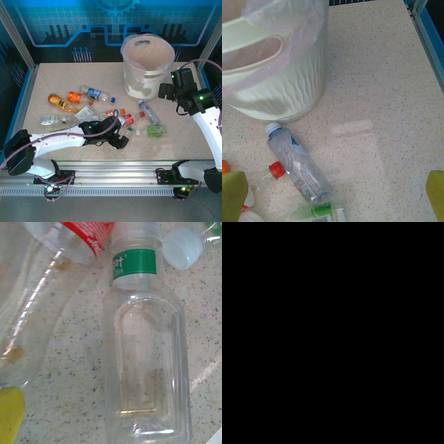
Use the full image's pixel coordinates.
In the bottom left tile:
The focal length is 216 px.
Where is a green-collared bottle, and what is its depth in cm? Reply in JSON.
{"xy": [148, 365], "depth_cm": 17.0}
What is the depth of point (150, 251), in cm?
15.8
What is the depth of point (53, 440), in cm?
17.5
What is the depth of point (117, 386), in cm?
17.2
